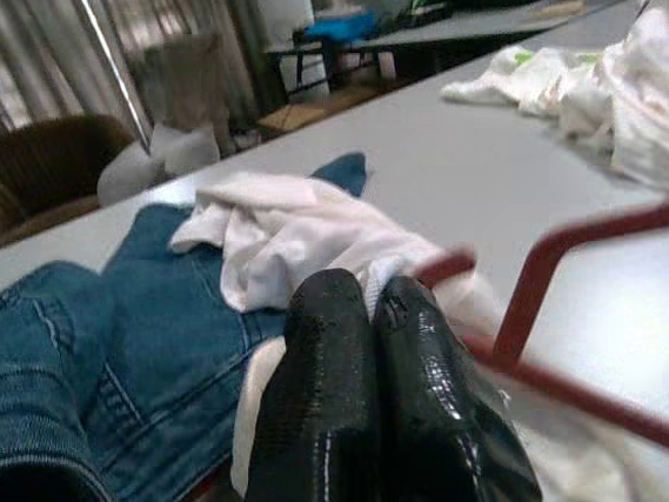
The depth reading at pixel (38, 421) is 0.147 m.
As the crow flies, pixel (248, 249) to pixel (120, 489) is 0.153 m.
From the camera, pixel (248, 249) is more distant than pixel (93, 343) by 0.091 m.
